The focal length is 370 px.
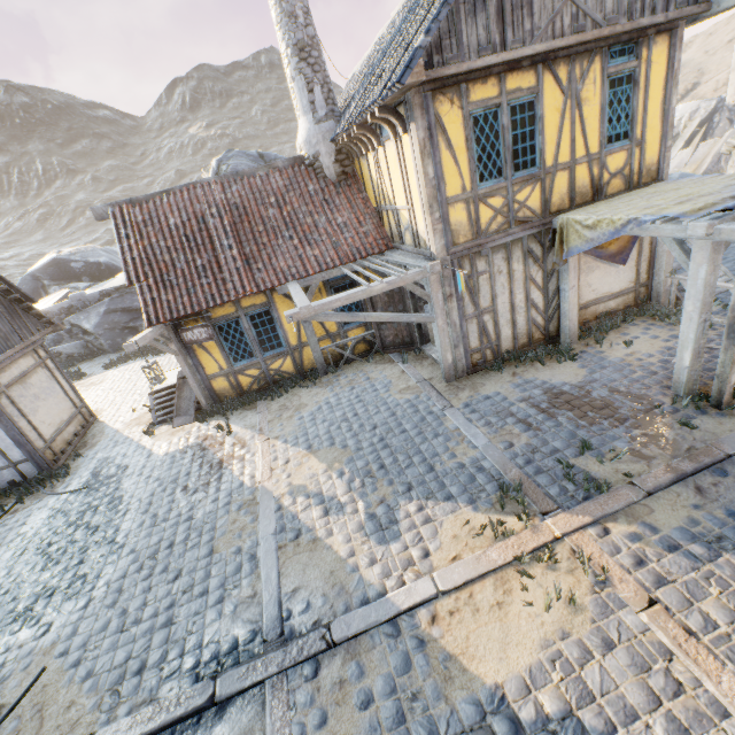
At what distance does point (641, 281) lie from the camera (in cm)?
941

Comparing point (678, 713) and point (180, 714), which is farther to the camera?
point (180, 714)

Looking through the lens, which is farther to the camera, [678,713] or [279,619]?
[279,619]

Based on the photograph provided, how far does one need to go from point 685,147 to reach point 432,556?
52161mm

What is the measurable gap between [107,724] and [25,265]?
5719 cm

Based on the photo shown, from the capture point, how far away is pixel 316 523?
615 cm

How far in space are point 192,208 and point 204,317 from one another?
10.0 ft

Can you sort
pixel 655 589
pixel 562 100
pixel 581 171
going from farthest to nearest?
pixel 581 171
pixel 562 100
pixel 655 589

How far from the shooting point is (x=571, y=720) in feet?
11.1

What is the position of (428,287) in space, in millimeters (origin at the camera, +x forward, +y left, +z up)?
(7883, -1318, 1712)

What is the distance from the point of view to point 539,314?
8.90 metres

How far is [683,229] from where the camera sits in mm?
5629

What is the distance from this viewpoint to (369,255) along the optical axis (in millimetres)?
9844

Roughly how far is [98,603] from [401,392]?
6.82 m

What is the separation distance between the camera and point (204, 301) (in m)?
9.25

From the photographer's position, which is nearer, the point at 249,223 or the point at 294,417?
the point at 294,417

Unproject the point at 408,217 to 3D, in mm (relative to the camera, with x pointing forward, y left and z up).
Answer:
(8367, -928, 3412)

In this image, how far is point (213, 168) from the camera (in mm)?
16734

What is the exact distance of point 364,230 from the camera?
399 inches

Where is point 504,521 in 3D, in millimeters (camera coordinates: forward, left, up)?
(5164, -1928, -2171)

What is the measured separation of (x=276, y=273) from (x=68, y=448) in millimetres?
7972

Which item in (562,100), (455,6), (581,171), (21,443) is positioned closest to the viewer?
(455,6)

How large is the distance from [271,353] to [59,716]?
7.73m
